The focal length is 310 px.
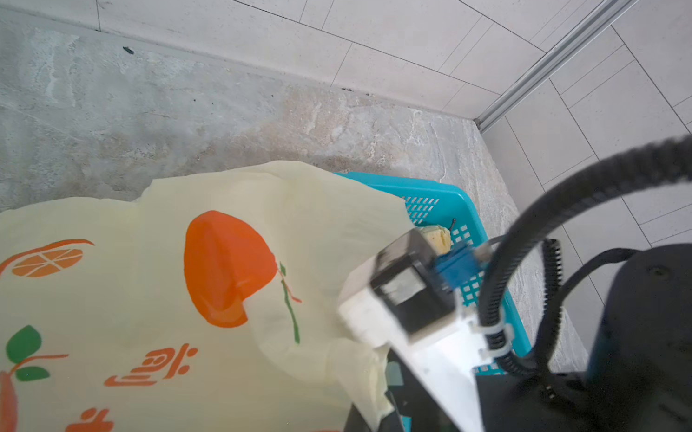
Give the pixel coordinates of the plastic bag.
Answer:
[130, 312]

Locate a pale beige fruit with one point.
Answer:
(437,236)

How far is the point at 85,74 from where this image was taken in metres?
0.355

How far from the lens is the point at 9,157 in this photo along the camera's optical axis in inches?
11.48

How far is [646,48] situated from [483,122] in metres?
0.334

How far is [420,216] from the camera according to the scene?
0.468 m

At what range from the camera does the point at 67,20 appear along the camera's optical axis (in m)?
0.376

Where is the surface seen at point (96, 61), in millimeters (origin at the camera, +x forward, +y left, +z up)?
(367, 271, 159)

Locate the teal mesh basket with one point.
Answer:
[444, 196]

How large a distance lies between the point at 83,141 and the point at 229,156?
0.132m

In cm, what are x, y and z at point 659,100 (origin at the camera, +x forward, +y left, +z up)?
(55.2, -60.1, 20.7)

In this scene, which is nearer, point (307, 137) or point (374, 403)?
point (374, 403)

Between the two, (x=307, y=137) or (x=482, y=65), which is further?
(x=482, y=65)

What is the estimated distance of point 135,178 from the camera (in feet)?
1.089

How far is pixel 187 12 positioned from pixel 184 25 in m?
0.016

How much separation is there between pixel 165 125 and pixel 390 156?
33.2 cm

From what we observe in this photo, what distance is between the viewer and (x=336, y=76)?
1.878 ft

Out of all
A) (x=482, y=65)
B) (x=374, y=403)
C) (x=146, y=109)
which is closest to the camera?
(x=374, y=403)

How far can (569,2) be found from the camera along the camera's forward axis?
0.570 metres

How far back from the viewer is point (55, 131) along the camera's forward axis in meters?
0.318
